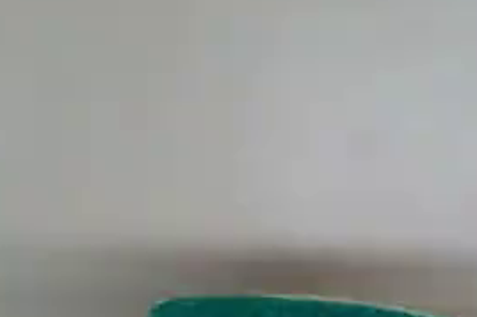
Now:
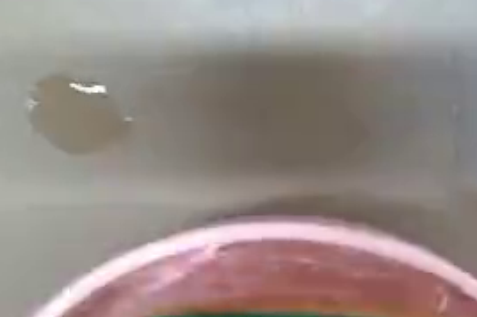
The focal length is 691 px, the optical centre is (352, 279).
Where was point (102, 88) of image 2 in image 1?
out of view
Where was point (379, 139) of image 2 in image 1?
out of view
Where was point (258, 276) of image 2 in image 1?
out of view
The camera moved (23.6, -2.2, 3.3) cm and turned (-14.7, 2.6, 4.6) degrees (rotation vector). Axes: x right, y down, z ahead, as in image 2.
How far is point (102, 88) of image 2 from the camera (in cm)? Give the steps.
Match in image 1: out of view, so can't triangulate
Depth ≈ 16.7 cm
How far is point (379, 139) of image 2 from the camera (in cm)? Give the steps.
Match in image 1: out of view, so can't triangulate
Depth ≈ 17.4 cm
